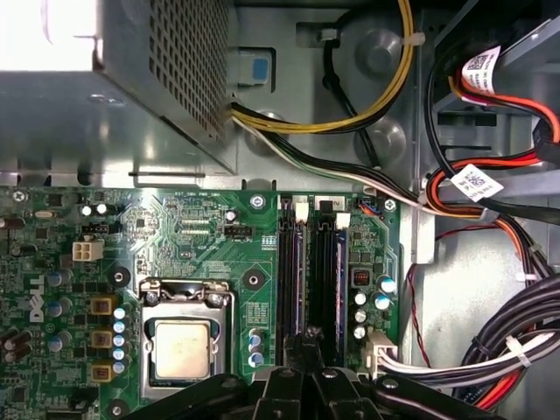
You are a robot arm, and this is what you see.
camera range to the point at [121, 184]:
19.6 centimeters
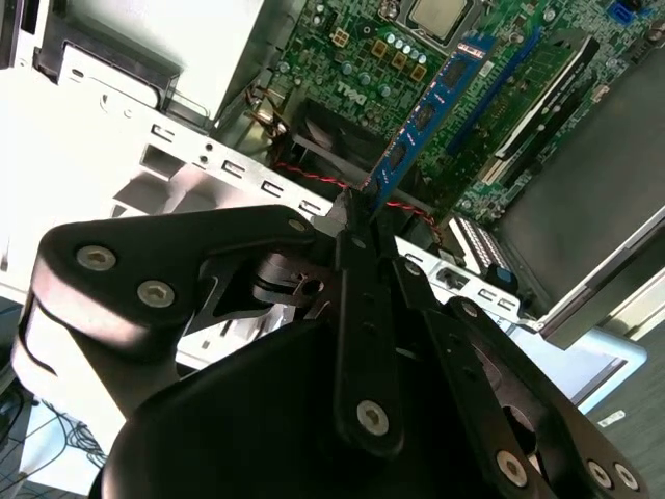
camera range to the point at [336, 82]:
33.3 centimeters
